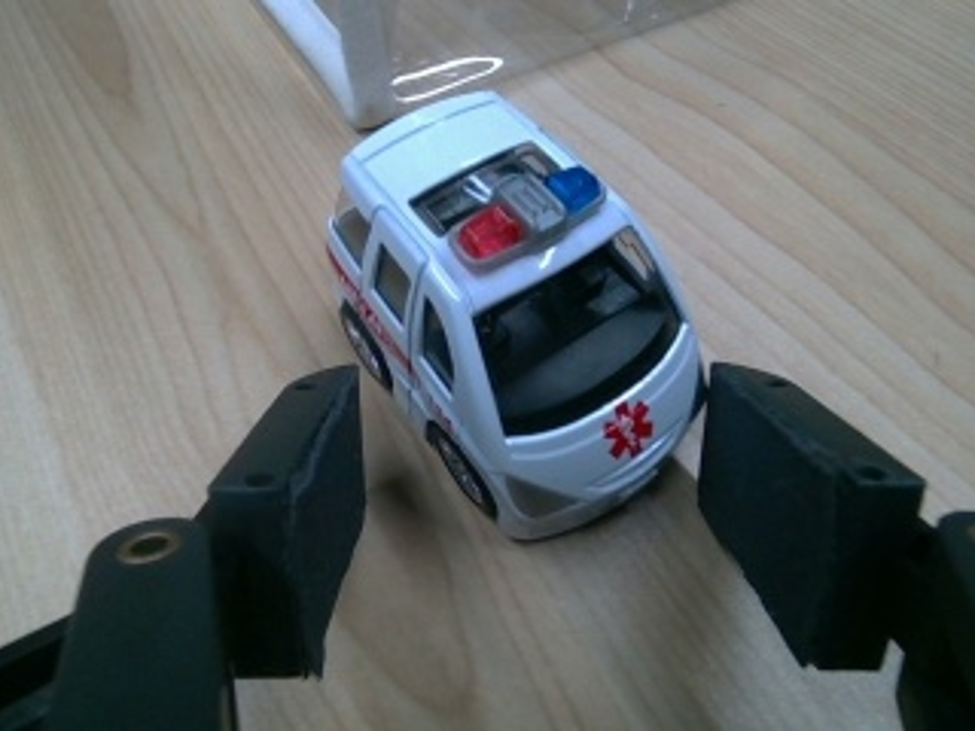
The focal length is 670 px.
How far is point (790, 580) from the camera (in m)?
0.072
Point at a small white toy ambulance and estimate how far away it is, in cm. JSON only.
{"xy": [516, 312], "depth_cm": 8.0}
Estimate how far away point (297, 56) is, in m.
0.168
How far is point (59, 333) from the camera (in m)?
0.125
